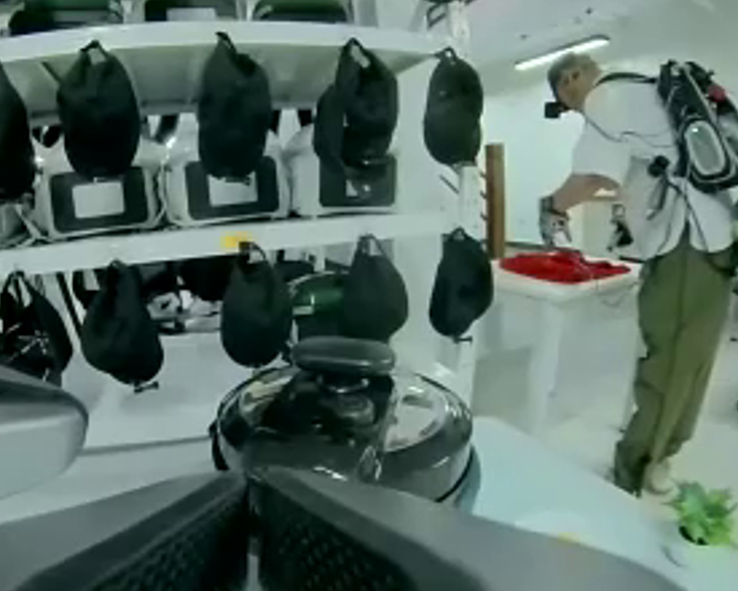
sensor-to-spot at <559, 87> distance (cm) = 144.2
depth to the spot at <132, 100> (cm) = 57.0
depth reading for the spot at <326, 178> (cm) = 102.9
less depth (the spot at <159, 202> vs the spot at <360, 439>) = spot at <360, 439>
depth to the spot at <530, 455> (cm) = 67.9
